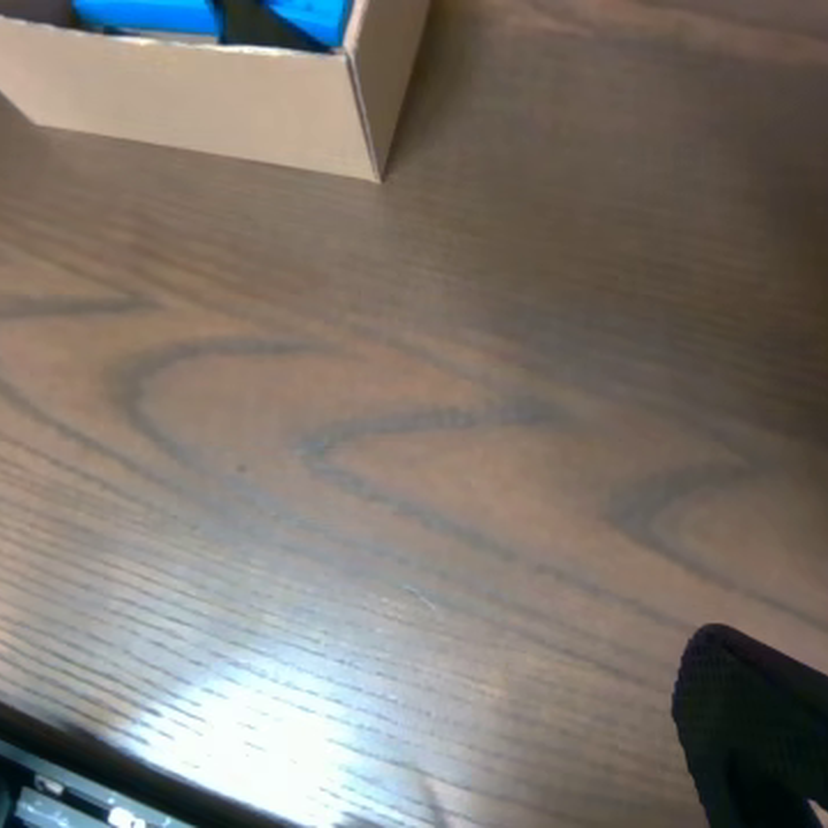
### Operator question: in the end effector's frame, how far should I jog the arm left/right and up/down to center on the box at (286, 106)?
left 0.014 meters and up 0.058 meters

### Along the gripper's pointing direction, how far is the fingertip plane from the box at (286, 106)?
0.254 meters

